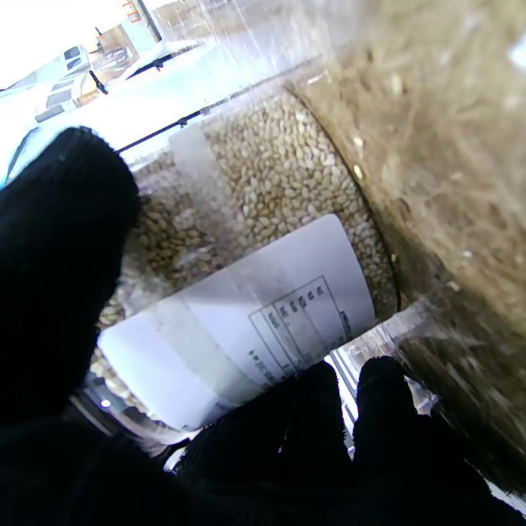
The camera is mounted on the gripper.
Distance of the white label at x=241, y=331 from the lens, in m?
That's 0.093 m.
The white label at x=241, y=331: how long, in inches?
Best guess, 2.4 in.
